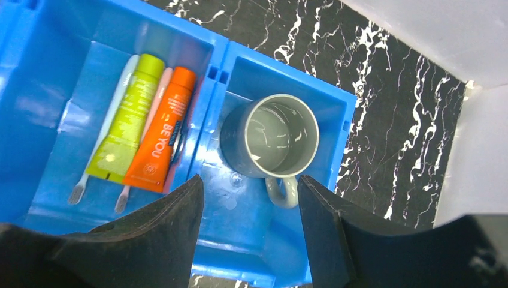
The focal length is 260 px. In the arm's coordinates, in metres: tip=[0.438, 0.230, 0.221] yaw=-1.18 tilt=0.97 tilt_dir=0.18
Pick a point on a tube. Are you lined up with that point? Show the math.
Tube: pixel (147, 172)
Where the gripper would land if it went straight down: (200, 170)
Offset right in the picture ≈ -0.063 m
Offset up in the picture ≈ -0.001 m
Picture right, in the arm's axes = (cos(yaw), sin(yaw)) = (cos(-1.18), sin(-1.18)) = (0.381, -0.925)
Picture up, in the arm's axes = (-sin(yaw), cos(yaw)) = (0.925, 0.381)
Move = offset right × picture right + offset up × picture up = -0.063 × (0.381, -0.925) + (-0.001) × (0.925, 0.381) = (-0.025, 0.058) m
New position = tip + move = (0.438, 0.230) + (-0.025, 0.058) = (0.413, 0.288) m
Length of the move = √((-0.025)² + 0.058²) = 0.063 m
Lined up (within 0.02 m)? 0.063 ≥ 0.02, so no
